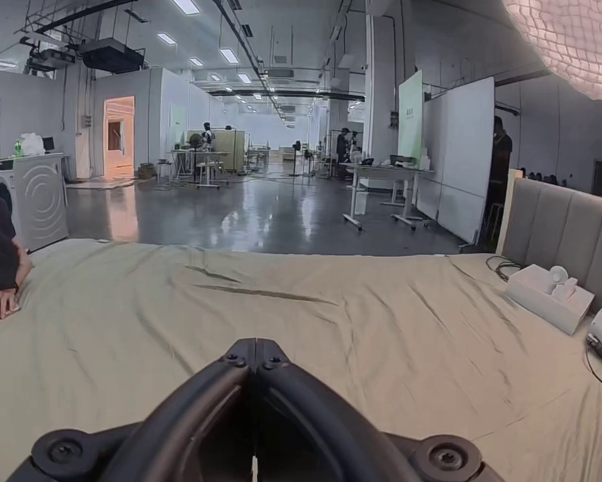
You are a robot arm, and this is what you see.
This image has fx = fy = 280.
1. Could you tell me how far apart point (187, 237) and point (258, 399) really are?
1) 9 feet
2) 31 feet
3) 17 feet
1)
2. How far into the scene is point (188, 11), counting from the camera?
1) 6 feet
2) 24 feet
3) 12 feet
3)
3. Report the depth value at point (426, 347). Roughly is fine.
2 feet
4. Quick one: depth of point (274, 14)?
1) 18 feet
2) 42 feet
3) 64 feet
4) 27 feet
1)
5. I'm trying to figure out if point (187, 237) or point (429, 48) is closer to the camera. Which?
1) point (429, 48)
2) point (187, 237)
2)
6. Which is at less depth: point (400, 379) or point (258, 399)?
1) point (400, 379)
2) point (258, 399)
2)
7. Could you work out the distance between point (426, 347) and point (429, 48)?
1) 25 feet
2) 35 feet
1)
